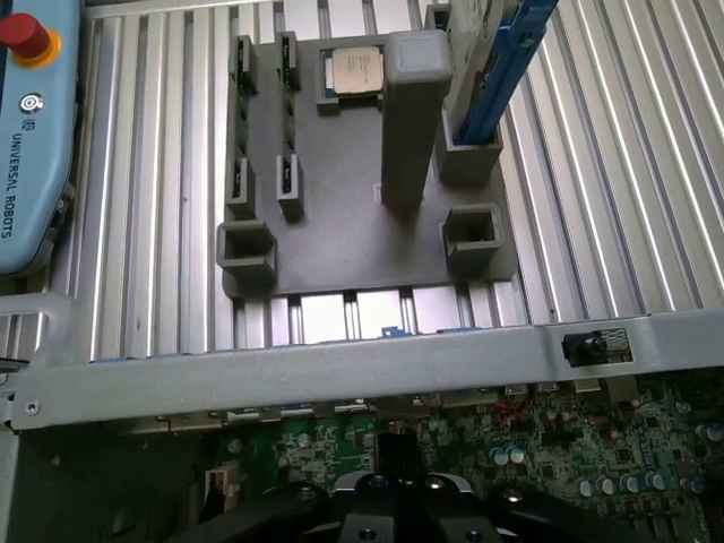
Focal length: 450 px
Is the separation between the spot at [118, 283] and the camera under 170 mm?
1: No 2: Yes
1: No
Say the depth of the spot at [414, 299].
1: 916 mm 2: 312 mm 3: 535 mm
2: 312 mm
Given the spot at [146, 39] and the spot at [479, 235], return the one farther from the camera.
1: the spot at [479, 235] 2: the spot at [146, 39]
2: the spot at [146, 39]
